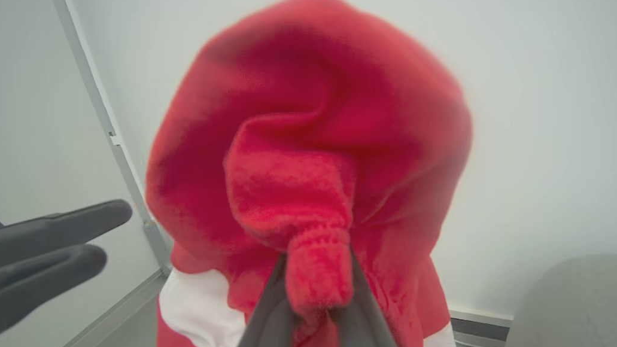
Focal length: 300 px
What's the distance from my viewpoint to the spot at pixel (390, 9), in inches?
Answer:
It's 19.2 in away.
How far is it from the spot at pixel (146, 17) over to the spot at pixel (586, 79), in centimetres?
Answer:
Roughly 81.7 cm in a straight line.
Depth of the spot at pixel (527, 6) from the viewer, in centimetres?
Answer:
That's 41.8 cm.
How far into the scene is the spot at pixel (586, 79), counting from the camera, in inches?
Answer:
I'd say 16.5 in.
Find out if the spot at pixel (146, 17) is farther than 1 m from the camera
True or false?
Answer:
false
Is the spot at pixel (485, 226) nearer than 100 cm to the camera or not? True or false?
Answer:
true
